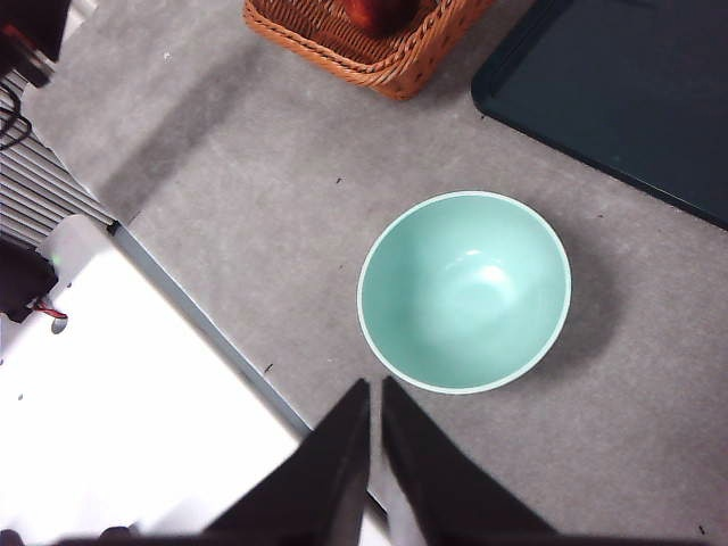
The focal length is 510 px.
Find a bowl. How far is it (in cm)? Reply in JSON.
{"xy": [463, 295], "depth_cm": 34.1}
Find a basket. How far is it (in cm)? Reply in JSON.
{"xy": [395, 65], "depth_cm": 36.0}
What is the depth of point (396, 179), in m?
0.40
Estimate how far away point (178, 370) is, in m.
0.40
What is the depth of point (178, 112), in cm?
52.5
